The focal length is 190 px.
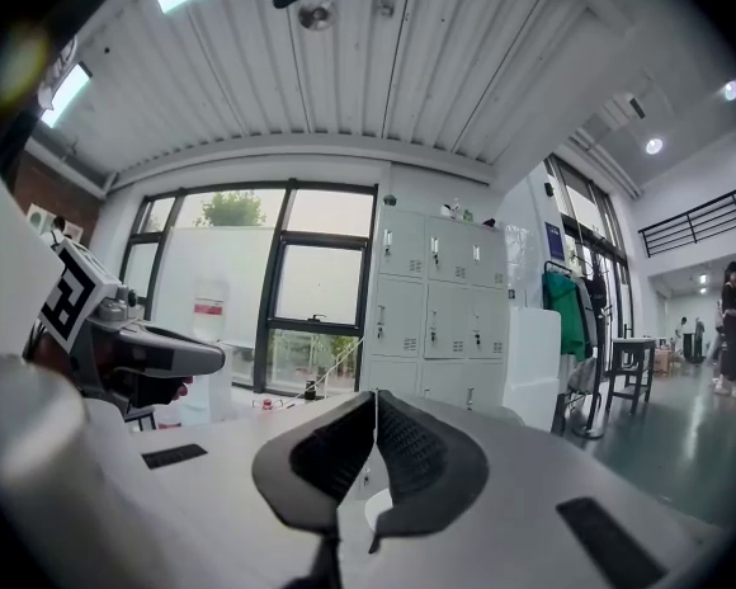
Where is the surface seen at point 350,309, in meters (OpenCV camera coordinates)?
(-0.160, 0.137, 1.783)

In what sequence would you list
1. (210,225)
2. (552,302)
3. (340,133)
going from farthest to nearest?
(210,225)
(340,133)
(552,302)

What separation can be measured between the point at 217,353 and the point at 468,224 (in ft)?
4.699

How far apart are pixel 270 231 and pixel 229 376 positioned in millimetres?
1446

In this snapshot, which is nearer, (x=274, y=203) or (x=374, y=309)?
(x=374, y=309)

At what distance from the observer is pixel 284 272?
1821 millimetres

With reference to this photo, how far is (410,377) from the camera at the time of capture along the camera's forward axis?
1009 mm

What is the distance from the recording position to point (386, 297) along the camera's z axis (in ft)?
3.509

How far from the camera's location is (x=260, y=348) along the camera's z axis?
1.650m

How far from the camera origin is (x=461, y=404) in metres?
0.993

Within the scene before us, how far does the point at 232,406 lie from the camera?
4.003 ft

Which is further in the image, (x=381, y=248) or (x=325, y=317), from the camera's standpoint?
(x=325, y=317)

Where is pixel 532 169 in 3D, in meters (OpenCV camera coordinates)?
(1.603, -1.246, 1.321)

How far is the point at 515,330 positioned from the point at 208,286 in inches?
83.69

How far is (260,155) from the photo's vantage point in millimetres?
1678

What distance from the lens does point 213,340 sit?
1.170m

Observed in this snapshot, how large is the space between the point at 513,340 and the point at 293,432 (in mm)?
1396

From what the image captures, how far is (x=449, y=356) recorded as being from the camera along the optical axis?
40.78 inches

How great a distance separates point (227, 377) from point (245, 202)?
189.3 cm

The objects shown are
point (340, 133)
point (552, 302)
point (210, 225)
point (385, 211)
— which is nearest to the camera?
point (385, 211)

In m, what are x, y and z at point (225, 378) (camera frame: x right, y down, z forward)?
(-1.071, 0.625, 1.189)

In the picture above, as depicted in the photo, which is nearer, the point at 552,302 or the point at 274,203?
the point at 552,302

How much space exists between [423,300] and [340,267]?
999 mm
